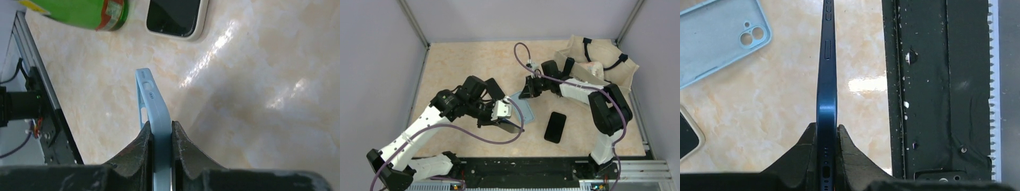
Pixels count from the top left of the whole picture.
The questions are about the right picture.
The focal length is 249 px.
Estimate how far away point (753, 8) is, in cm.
32.0
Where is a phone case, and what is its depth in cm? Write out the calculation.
Pixel: (701, 38)
Opposite edges: (685, 10), (714, 72)
Apparent size = √((714 - 685)² + (72 - 10)²) = 68 px
Real size ≈ 8.2 cm
Distance = focal length · real size / apparent size = 249 · 8.2 / 68 = 30.0 cm
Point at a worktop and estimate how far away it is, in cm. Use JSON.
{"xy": [758, 118], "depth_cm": 35.7}
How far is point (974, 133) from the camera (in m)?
0.34
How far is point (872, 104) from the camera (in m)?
0.35
